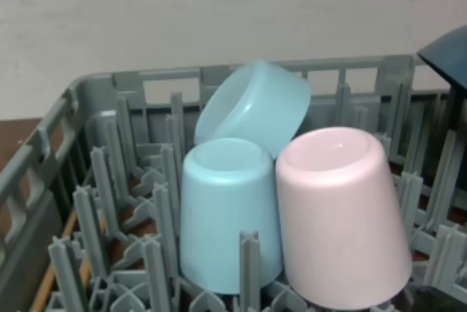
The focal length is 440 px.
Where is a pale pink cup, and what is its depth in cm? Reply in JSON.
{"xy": [340, 216], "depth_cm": 21.7}
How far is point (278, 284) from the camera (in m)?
0.292
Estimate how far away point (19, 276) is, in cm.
28.2
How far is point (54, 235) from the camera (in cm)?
34.4
